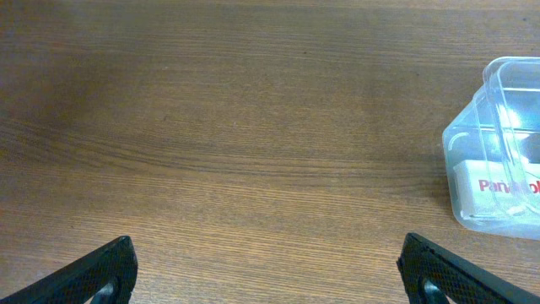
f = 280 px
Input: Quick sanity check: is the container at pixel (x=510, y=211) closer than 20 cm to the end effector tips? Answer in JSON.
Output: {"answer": false}
